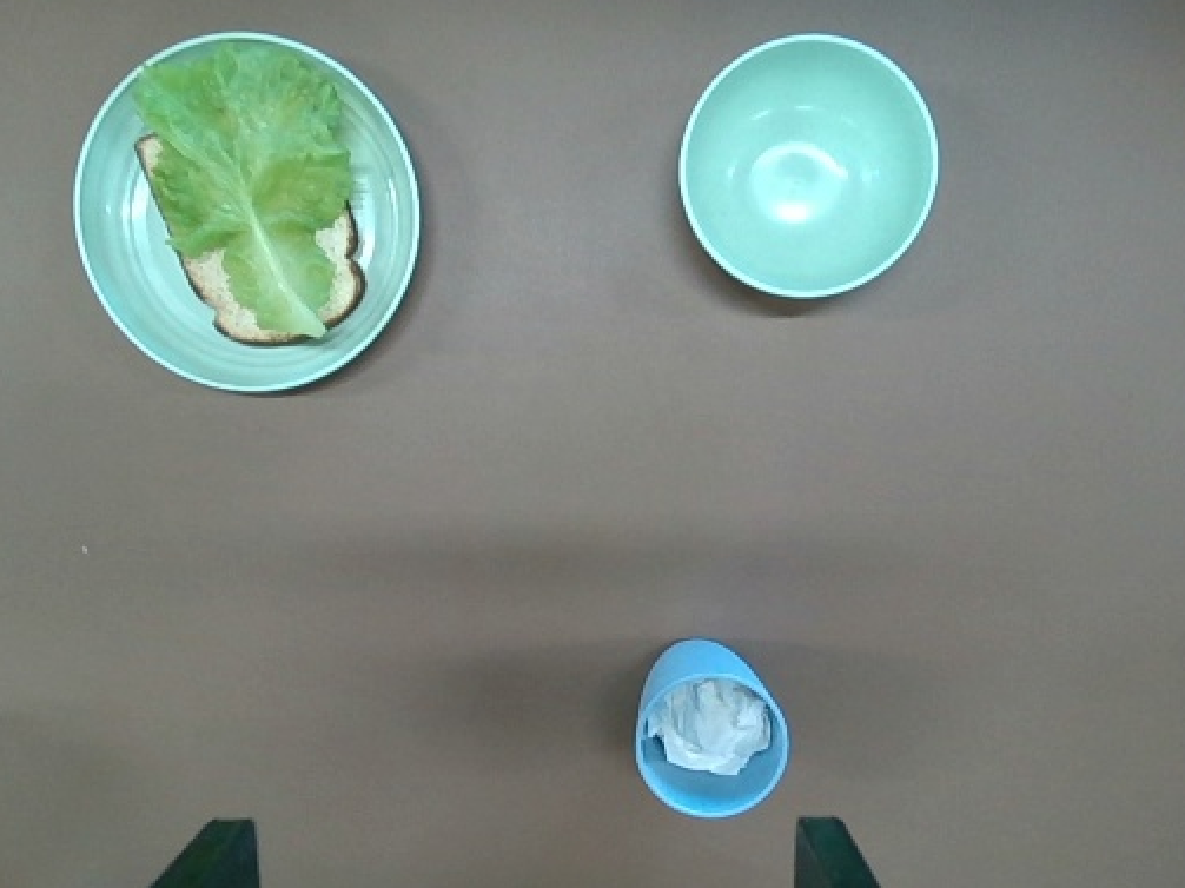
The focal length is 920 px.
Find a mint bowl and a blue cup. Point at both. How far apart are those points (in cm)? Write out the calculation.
Mint bowl: pixel (806, 154), depth ≈ 51.5 cm
Blue cup: pixel (691, 790), depth ≈ 49.2 cm
Gap across the image ≈ 35.9 cm
Depth gap = 51.5 - 49.2 = 2.3 cm
Distance = sqrt(gap across the image^2 + depth gap^2) = sqrt(35.9^2 + 2.3^2) = 36.0 cm
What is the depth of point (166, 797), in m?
0.590
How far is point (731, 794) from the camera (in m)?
0.486
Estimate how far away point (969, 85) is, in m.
0.519
